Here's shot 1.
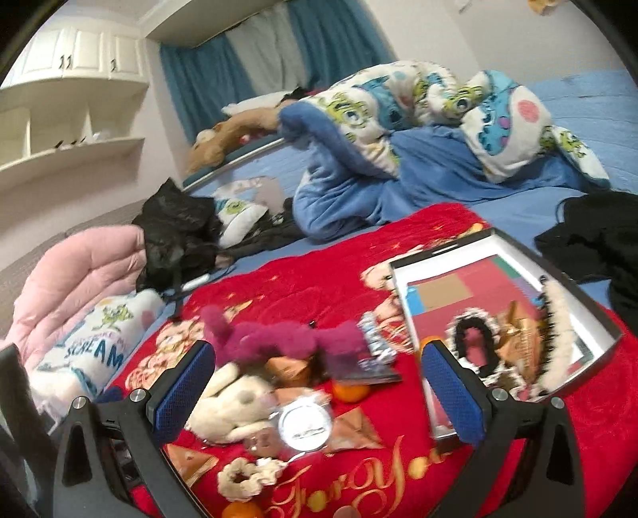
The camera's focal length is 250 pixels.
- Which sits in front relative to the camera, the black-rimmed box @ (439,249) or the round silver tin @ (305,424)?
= round silver tin
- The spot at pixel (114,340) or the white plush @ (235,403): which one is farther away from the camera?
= spot at pixel (114,340)
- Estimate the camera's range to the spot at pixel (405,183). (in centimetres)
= 74.0
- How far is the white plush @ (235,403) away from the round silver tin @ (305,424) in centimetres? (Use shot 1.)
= 7.6
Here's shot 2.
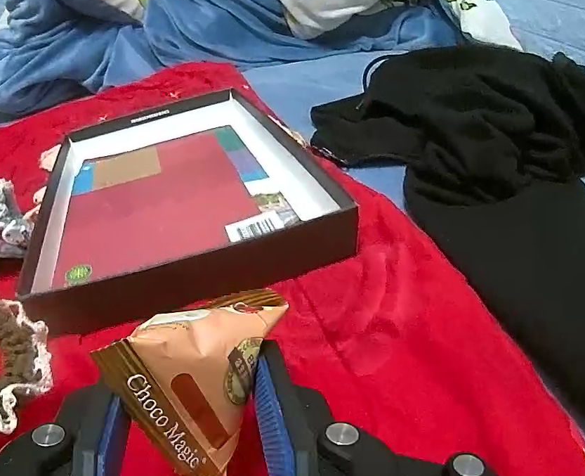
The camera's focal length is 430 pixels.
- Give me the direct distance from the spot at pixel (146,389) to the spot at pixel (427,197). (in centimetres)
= 29.3
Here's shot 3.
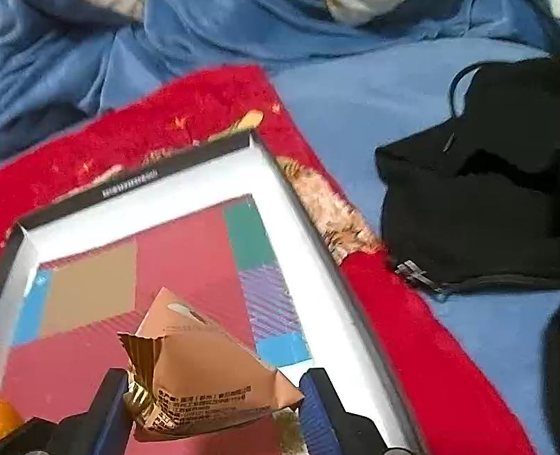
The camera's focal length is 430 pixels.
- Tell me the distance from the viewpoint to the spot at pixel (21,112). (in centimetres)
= 60.7
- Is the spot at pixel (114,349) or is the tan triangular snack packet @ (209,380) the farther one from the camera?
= spot at pixel (114,349)
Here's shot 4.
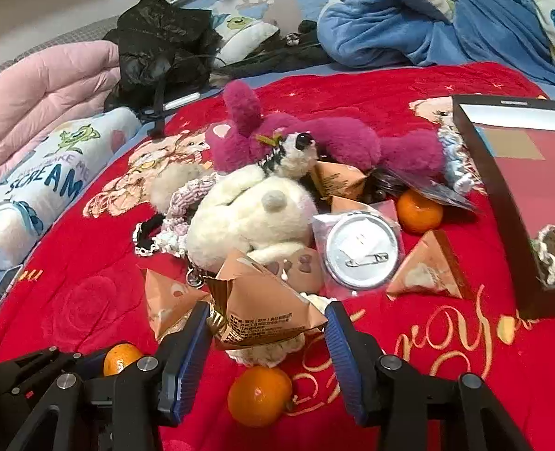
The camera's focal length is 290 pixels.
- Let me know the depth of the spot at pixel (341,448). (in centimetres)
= 11.3
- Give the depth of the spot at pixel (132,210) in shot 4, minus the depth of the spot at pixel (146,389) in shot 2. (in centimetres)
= 27.0
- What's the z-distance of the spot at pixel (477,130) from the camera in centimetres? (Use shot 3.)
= 28.8
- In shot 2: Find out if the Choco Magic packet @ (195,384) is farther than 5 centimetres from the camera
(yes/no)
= Yes.
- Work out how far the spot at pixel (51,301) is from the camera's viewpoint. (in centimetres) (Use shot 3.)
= 26.0
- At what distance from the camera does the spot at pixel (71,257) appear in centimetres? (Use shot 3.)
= 29.5
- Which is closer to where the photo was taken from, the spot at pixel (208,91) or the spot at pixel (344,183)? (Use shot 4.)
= spot at pixel (344,183)
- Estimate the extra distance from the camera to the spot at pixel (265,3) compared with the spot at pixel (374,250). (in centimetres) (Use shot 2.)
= 55.9
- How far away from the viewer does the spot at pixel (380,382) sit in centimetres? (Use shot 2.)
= 19.5
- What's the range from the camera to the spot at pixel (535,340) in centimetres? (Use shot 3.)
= 18.3
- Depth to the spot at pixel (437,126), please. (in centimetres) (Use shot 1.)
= 79.4
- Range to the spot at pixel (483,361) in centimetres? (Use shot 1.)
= 17.8
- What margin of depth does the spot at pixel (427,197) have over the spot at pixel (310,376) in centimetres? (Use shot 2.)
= 13.5
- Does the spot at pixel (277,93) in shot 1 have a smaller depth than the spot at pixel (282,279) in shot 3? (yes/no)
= No.
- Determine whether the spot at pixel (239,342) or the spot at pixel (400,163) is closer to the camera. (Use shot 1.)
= spot at pixel (239,342)
